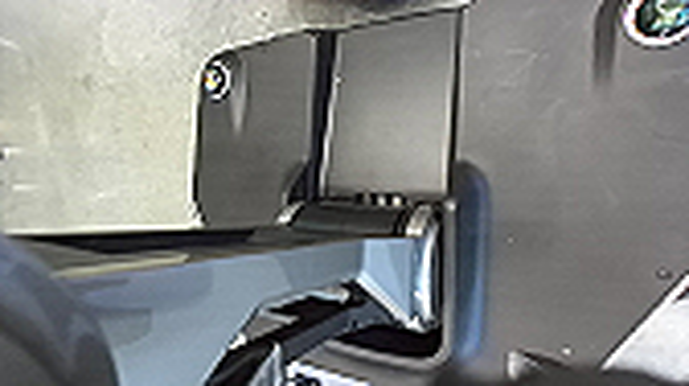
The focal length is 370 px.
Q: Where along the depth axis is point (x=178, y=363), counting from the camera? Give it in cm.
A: roughly 15.1 centimeters
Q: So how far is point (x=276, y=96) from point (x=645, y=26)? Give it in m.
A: roughly 0.413 meters
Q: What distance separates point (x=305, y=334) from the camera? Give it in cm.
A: roughly 26.0 centimeters
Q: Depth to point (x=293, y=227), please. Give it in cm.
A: roughly 36.6 centimeters
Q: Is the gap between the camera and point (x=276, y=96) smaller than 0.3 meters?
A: no
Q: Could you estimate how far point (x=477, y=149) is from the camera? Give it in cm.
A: roughly 38.7 centimeters
